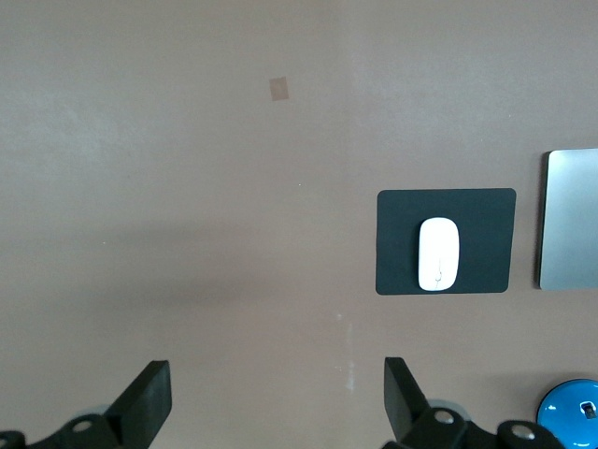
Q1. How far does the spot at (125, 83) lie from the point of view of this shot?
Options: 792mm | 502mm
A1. 502mm

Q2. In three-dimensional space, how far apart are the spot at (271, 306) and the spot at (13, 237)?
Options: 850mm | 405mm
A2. 405mm

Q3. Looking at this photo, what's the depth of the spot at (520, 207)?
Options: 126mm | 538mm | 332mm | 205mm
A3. 538mm

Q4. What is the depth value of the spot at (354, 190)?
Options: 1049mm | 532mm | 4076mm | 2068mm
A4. 532mm

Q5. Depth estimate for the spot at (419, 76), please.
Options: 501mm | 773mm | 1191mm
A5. 501mm

